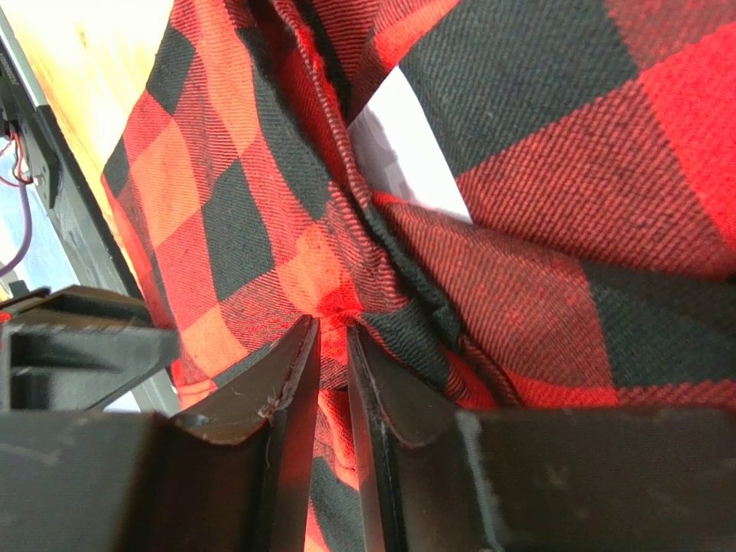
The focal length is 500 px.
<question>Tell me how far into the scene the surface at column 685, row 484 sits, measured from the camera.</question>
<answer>Approximately 33mm.</answer>
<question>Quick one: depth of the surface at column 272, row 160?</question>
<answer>Approximately 142mm.</answer>
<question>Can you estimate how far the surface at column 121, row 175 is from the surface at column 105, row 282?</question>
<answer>Approximately 186mm.</answer>
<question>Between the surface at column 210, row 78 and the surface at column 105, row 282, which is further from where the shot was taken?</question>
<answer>The surface at column 105, row 282.</answer>
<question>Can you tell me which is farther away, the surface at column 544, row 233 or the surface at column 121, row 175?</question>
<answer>The surface at column 121, row 175.</answer>
